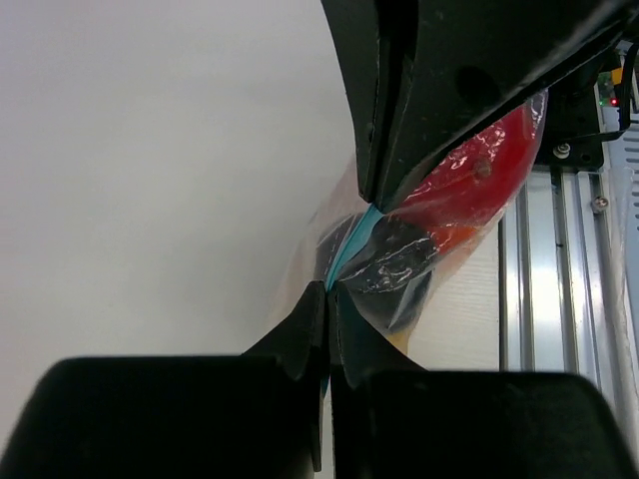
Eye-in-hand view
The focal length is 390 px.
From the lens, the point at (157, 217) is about 0.344 metres away.
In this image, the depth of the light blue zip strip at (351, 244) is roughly 0.145 metres.
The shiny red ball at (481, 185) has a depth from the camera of 0.157 metres.
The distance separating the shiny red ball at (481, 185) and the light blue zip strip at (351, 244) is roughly 0.060 metres.
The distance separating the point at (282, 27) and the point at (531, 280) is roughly 0.359 metres.
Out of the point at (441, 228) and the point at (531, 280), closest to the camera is the point at (441, 228).
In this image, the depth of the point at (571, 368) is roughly 0.273 metres.
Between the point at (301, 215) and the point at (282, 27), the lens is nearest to the point at (301, 215).
